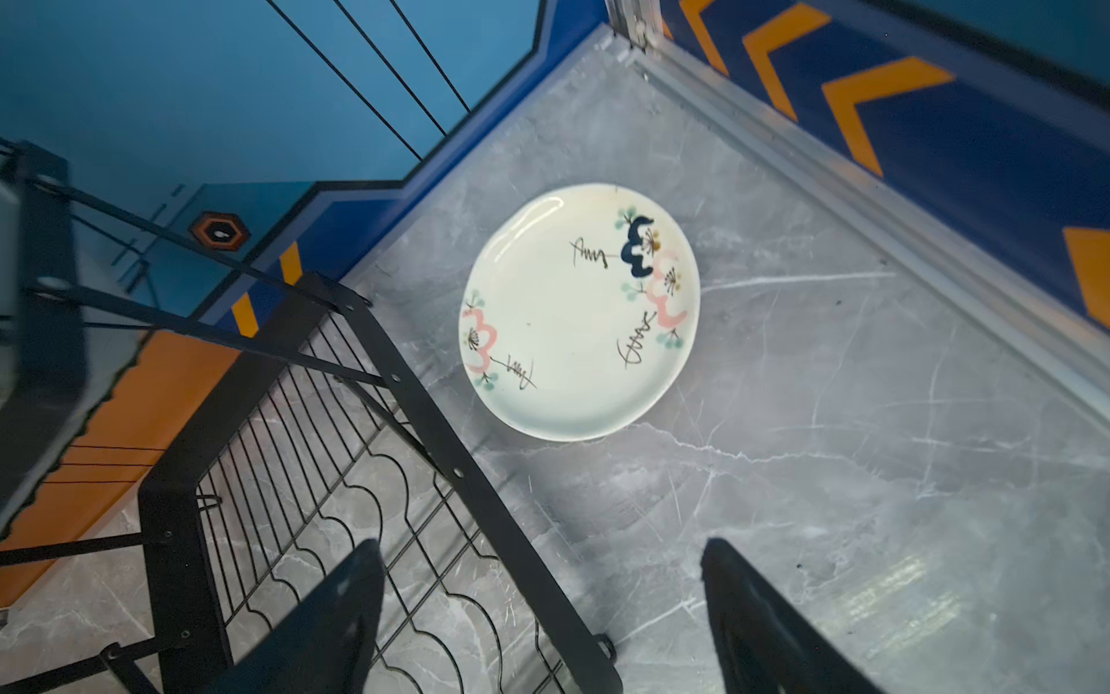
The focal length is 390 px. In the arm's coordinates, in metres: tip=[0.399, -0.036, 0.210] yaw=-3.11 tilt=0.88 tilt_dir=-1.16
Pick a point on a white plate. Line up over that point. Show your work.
White plate: pixel (583, 287)
Where the gripper would land: (658, 507)
Gap right in the picture ~ -0.042 m
Gap up in the picture ~ 0.157 m
Picture right, in the arm's axes = (cos(yaw), sin(yaw)) = (cos(-3.11), sin(-3.11)) = (-1.000, -0.032)
Picture up, in the arm's axes = (-sin(yaw), cos(yaw)) = (0.032, -1.000)
Move = gap right * picture right + gap up * picture up = -0.042 * (-1.000, -0.032) + 0.157 * (0.032, -1.000) = (0.047, -0.156) m
New position = tip + move = (0.399, -0.036) + (0.047, -0.156) = (0.446, -0.192) m
Length of the move = sqrt(0.047**2 + (-0.156)**2) = 0.163 m
Lined up before the move (within 0.02 m)? 0.163 >= 0.02, so no
